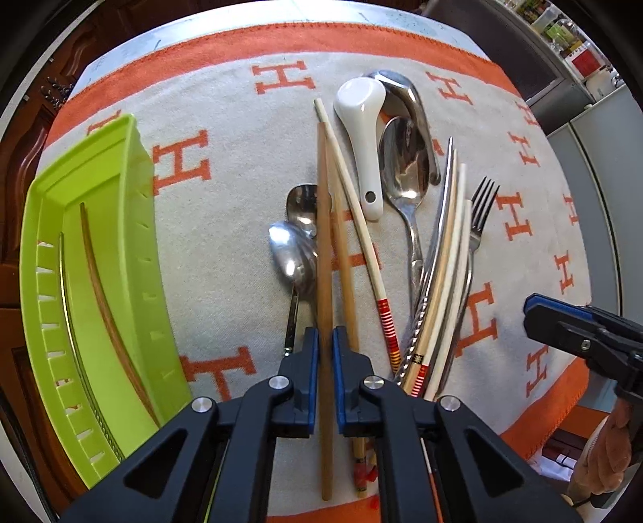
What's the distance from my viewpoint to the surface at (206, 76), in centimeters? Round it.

15 cm

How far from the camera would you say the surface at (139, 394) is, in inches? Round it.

4 in

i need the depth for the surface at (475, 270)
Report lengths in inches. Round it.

6 in

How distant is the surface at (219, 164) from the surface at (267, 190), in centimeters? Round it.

4 cm

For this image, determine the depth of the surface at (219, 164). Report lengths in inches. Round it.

6 in

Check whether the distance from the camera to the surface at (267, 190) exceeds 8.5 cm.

Yep

